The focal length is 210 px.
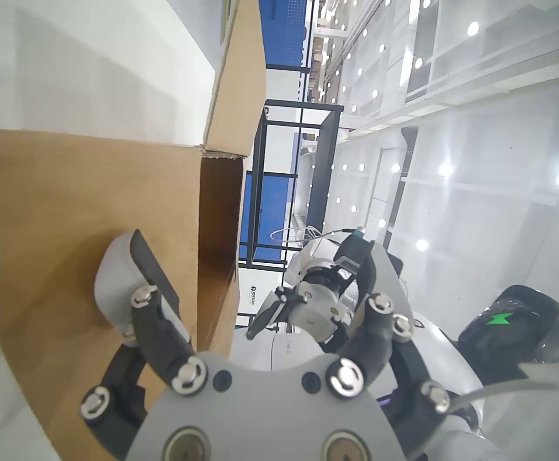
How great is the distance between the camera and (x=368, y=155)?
19.767 ft

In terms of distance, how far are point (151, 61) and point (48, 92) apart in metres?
0.205

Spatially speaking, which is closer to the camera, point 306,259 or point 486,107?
point 306,259

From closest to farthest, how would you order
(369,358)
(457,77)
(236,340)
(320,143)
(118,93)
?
(369,358) → (118,93) → (236,340) → (320,143) → (457,77)

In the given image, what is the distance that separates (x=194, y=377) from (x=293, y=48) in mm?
3534

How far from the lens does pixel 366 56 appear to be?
507.0cm

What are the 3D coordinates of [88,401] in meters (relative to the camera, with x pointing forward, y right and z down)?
(0.060, -0.057, 0.053)

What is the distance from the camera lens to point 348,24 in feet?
15.360

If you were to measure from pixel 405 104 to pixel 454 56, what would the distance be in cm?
116.8

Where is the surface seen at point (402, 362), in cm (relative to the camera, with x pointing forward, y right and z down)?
(7.1, 4.8, 4.5)

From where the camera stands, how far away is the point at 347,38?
484.3cm

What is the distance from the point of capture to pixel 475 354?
0.442m

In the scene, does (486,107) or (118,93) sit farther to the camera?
(486,107)

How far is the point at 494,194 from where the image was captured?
11.191 ft

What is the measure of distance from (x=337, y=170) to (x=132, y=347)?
7438 millimetres

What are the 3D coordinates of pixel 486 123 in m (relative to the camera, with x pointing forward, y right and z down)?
(3.501, 4.048, -2.044)

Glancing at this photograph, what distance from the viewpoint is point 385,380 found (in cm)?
39.2

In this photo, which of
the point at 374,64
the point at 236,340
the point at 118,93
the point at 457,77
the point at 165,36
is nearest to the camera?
the point at 118,93

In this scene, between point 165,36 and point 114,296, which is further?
point 165,36

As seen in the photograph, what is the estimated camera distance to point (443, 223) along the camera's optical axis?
4.364 metres

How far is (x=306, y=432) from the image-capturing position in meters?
0.046

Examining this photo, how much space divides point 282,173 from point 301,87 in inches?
45.99

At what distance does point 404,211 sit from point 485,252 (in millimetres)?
1892
